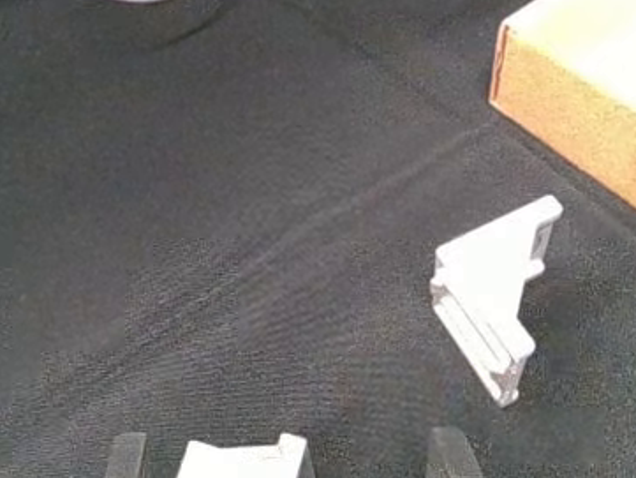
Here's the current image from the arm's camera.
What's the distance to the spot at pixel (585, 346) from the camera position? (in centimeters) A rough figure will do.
About 23 centimeters

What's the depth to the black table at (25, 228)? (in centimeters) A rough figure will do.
About 26 centimeters

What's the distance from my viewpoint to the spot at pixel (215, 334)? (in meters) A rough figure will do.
About 0.23 meters

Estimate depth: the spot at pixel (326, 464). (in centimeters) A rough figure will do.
About 21 centimeters

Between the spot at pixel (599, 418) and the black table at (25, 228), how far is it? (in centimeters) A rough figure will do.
About 21 centimeters

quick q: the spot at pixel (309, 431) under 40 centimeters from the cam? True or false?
True

